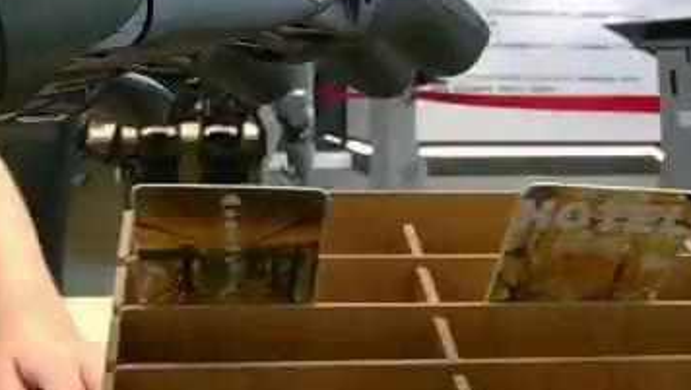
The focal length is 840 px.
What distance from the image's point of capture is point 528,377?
0.24m

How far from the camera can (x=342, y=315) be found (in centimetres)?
25.6

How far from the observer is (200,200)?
9.08 inches

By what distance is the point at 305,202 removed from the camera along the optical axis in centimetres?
23.4

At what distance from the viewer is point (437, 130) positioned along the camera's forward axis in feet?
19.12

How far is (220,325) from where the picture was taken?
25.0 cm
